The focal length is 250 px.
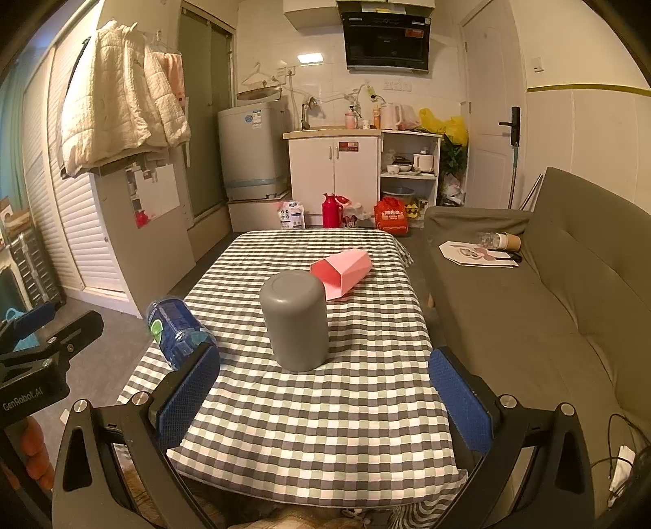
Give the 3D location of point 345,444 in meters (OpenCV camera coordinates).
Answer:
(0.019, 0.161, 0.196)

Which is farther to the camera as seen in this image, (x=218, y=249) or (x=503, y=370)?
(x=218, y=249)

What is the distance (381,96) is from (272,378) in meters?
2.367

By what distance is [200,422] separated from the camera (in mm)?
209

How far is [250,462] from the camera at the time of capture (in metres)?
0.178

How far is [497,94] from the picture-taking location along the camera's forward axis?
106.8 centimetres

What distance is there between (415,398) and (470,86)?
2413 millimetres

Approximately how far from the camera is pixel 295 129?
2064 millimetres

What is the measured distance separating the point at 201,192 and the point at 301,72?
4.761 feet

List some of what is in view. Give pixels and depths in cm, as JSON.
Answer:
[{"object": "smooth grey cylindrical plastic cup", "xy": [294, 322], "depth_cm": 23.8}, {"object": "blue bottle", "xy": [177, 332], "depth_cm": 24.0}, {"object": "checked desk", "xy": [326, 415], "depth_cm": 22.5}]

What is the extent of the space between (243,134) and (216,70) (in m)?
0.808

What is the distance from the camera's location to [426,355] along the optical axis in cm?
28.3

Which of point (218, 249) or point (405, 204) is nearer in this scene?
point (218, 249)

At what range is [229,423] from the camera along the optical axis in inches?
8.39

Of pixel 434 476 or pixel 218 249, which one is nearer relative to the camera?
pixel 434 476

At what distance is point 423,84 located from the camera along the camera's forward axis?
1660mm

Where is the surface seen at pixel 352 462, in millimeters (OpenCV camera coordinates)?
(25, 171, 179)

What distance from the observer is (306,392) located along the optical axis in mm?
252
